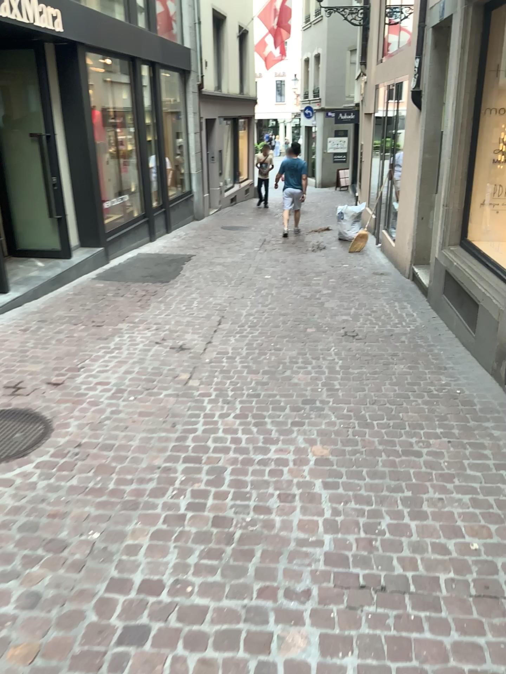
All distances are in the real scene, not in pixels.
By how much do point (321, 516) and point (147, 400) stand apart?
164cm

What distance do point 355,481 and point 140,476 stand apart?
3.51 ft

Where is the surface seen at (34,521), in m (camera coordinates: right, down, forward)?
(-0.96, 0.85, 2.49)

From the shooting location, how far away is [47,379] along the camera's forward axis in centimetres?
402

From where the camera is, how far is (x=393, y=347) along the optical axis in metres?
4.53

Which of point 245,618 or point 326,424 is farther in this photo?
point 326,424

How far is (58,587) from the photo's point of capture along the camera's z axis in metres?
2.12

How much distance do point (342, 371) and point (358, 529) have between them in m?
1.81

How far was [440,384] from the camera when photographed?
3.79 m

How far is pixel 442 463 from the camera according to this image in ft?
9.37

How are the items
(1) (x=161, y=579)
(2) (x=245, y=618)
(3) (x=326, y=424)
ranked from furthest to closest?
1. (3) (x=326, y=424)
2. (1) (x=161, y=579)
3. (2) (x=245, y=618)

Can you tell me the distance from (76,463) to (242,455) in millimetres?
872

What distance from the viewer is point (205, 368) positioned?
4266mm

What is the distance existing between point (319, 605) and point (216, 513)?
68 centimetres

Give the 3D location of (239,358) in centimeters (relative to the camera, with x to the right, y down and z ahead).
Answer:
(-10, 23, 446)

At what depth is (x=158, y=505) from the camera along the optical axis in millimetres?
2592

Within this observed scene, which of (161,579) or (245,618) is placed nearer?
(245,618)

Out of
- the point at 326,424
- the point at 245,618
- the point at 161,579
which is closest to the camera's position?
the point at 245,618

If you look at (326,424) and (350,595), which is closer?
(350,595)

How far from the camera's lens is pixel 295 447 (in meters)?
3.08

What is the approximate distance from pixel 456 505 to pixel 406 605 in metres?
0.68

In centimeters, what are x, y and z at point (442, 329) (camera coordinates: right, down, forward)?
(165, 0, 489)

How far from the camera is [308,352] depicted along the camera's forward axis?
4.51 m
